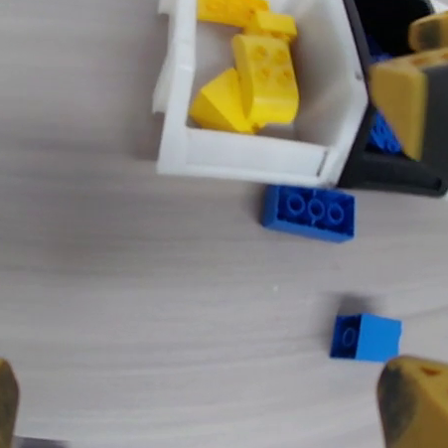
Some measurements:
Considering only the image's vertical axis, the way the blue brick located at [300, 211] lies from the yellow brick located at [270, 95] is down.
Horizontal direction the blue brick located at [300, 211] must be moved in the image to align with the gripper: left.
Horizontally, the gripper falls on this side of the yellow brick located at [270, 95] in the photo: left
